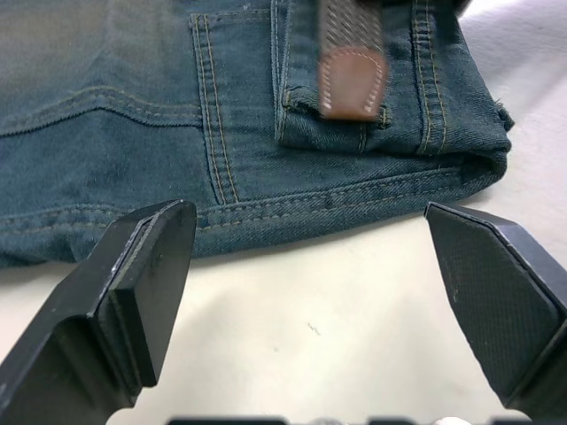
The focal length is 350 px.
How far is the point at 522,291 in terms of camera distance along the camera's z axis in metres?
0.063

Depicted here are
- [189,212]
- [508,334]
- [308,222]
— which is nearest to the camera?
[508,334]

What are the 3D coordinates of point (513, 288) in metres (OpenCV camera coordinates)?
(0.043, 0.014, 0.065)

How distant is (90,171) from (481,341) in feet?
0.442

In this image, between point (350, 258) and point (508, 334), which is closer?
point (508, 334)

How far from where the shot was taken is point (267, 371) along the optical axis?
0.118 meters

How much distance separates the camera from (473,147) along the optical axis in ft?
0.451

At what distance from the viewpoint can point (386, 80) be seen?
145 mm

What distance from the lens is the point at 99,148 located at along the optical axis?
0.443 feet

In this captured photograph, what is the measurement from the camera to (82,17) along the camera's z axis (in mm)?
179

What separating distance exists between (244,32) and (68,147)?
0.319ft

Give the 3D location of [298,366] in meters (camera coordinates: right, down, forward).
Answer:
(0.005, 0.053, 0.119)

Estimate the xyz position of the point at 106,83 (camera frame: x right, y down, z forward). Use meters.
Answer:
(-0.077, -0.055, 0.150)

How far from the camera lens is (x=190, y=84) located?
15.8 centimetres

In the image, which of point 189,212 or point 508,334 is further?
point 189,212

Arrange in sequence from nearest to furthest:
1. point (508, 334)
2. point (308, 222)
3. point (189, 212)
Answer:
point (508, 334) < point (189, 212) < point (308, 222)

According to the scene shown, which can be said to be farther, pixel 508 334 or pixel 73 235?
pixel 73 235

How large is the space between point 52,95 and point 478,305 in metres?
0.178

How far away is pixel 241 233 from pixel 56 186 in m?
0.071

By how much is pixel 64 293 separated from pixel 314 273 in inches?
3.68

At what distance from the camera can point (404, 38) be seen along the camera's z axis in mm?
153

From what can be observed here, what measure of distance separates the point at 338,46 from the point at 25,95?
0.460ft

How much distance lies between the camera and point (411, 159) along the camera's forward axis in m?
0.144
